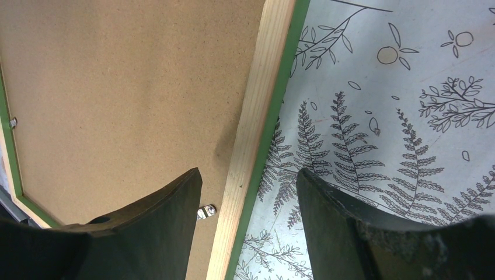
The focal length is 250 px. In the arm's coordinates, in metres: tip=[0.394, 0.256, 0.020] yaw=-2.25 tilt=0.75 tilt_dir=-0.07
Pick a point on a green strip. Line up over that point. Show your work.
Green strip: pixel (281, 86)
Spot straight below the gripper: (253, 170)
Gap right in the picture ≈ 0.015 m
Gap up in the picture ≈ 0.050 m
Picture right, in the arm's axes = (cos(yaw), sin(yaw)) = (cos(-2.25), sin(-2.25)) = (-0.628, -0.778)
Picture up, in the arm's axes = (-sin(yaw), cos(yaw)) = (0.778, -0.628)
Move = gap right × picture right + gap up × picture up = 0.015 × (-0.628, -0.778) + 0.050 × (0.778, -0.628) = (0.029, -0.043) m
Goal = tip + move = (0.394, 0.256) + (0.029, -0.043) = (0.423, 0.213) m
Length of the move = √(0.029² + (-0.043)²) = 0.052 m
Lined up before moving (within 0.02 m)? 0.052 ≥ 0.02, so no
